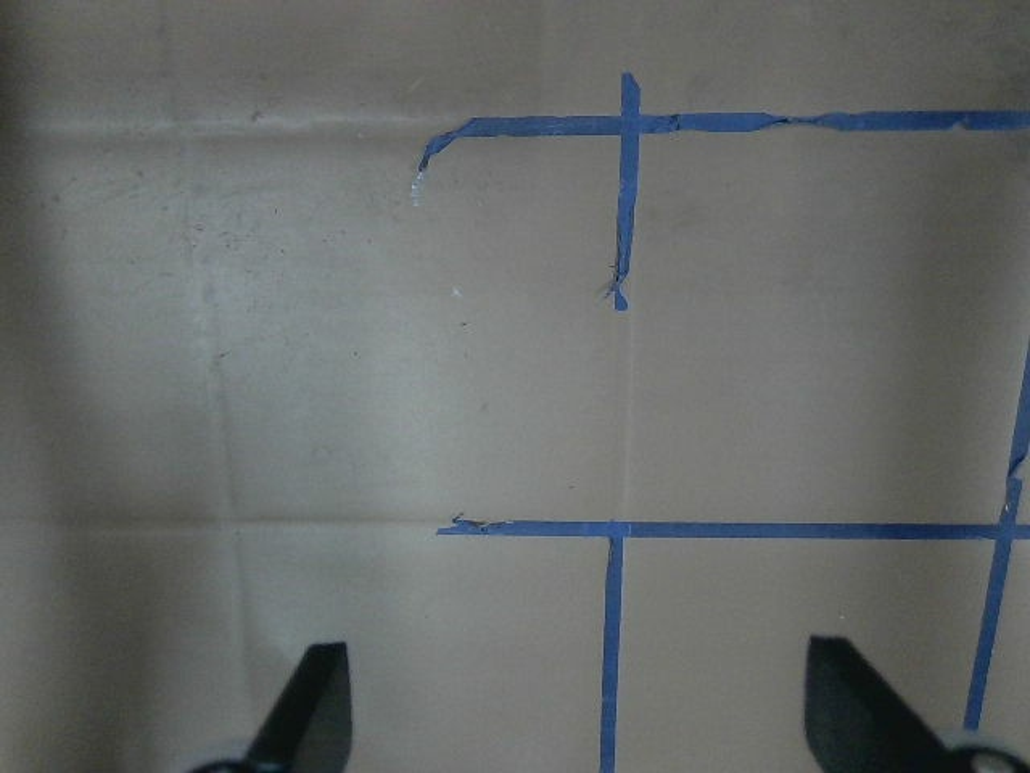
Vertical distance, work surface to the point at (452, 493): 0.0 cm.
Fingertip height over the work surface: 29.5 cm.
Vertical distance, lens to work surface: 43.5 cm.
